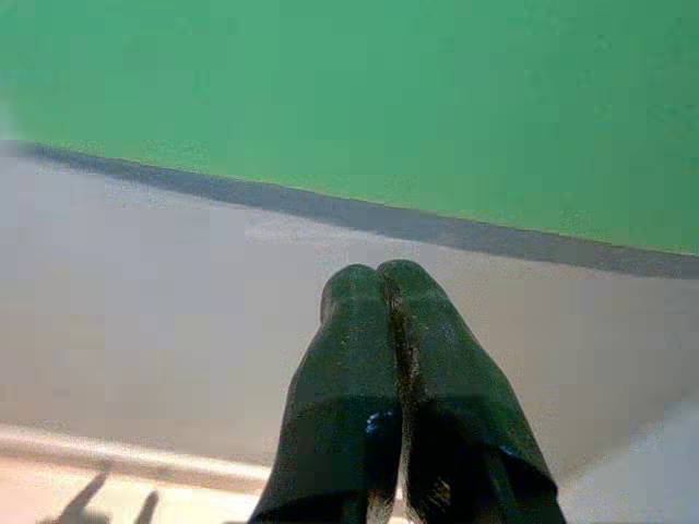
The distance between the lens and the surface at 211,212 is 0.314 m.
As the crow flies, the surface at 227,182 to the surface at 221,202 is 0.019 m.
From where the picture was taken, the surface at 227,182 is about 0.293 m away.
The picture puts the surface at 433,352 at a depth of 0.065 m.
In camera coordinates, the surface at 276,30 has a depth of 0.219 m.
